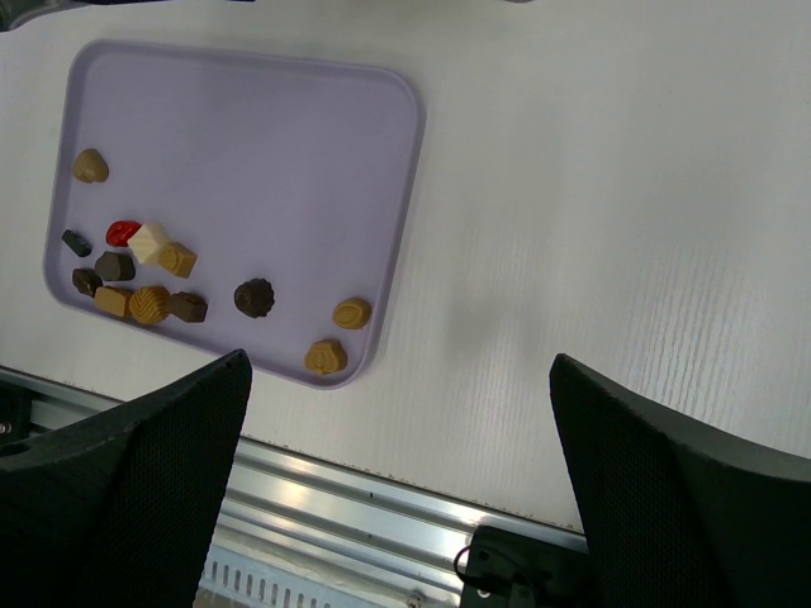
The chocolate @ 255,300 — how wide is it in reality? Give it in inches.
roughly 1.1 in
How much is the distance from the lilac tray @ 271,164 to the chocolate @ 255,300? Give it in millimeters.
It comes to 100 mm.
